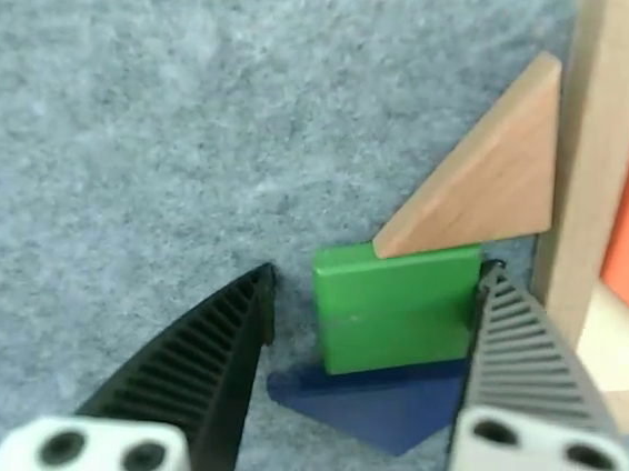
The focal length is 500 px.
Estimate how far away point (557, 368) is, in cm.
8.5
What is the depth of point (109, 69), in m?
0.09
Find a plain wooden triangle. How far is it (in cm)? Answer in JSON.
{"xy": [488, 189], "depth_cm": 9.1}
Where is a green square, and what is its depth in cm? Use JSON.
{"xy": [396, 306], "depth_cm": 10.6}
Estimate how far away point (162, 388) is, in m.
0.09
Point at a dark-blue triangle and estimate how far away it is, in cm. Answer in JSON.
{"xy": [393, 404], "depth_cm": 12.5}
